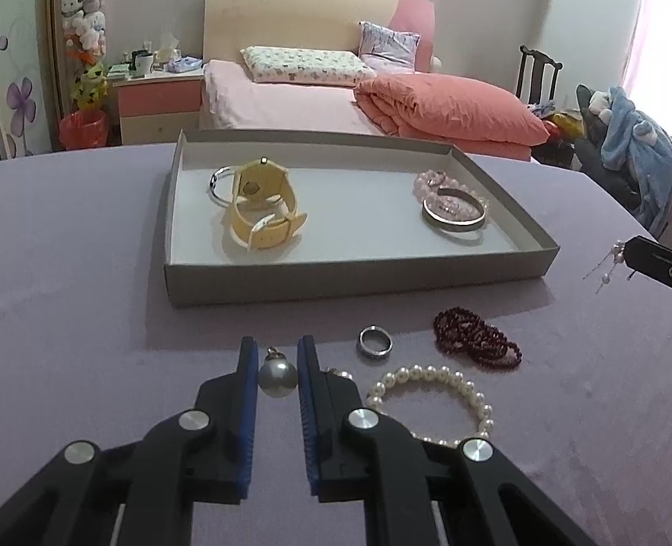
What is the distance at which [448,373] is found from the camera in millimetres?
217

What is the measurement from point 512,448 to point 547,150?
99.48 inches

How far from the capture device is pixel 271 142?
37.2 cm

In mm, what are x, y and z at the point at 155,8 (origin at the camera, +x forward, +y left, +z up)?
(1482, 928, 1448)

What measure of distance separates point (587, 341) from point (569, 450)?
11.7cm

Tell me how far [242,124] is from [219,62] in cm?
94.6

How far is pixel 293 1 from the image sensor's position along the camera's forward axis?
170.9 cm

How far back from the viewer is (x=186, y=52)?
1733mm

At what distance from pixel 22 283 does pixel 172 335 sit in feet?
0.418

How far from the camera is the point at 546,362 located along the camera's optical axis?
9.74 inches

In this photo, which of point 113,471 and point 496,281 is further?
point 496,281

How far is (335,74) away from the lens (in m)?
1.680

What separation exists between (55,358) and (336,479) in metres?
0.193

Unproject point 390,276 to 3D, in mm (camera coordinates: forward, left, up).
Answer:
(250, -37, -2)

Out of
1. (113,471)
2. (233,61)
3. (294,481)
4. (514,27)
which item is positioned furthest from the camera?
(514,27)

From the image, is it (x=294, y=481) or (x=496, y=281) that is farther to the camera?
(x=496, y=281)

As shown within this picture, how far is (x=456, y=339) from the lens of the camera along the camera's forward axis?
0.799ft

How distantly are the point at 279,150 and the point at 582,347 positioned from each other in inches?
13.80

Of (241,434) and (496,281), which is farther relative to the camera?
(496,281)

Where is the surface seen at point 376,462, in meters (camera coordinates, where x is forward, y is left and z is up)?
(0.065, -0.009, -0.036)

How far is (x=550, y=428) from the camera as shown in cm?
20.4

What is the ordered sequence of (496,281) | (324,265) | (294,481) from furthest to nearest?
(496,281), (324,265), (294,481)

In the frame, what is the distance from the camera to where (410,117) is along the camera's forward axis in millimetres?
1210
